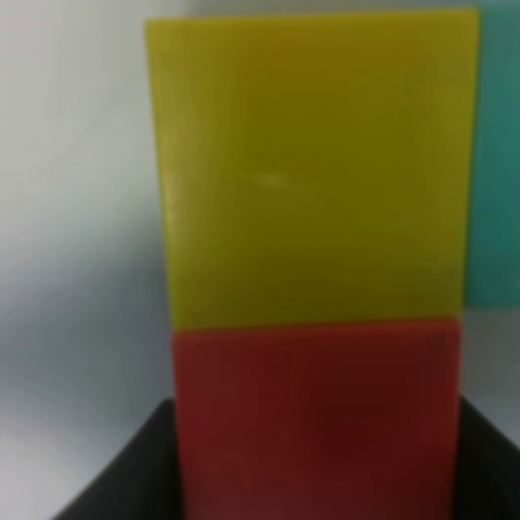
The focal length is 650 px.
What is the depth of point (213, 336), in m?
0.094
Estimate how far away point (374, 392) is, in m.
0.096
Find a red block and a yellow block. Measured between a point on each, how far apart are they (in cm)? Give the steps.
Red block: pixel (312, 424), depth ≈ 9.7 cm
Yellow block: pixel (312, 174), depth ≈ 8.8 cm
Gap across the image ≈ 3.6 cm
Depth gap = 9.7 - 8.8 = 0.9 cm
Total distance = √(gap across the image² + depth gap²) = √(3.6² + 0.9²) = 3.7 cm
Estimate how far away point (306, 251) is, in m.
0.091
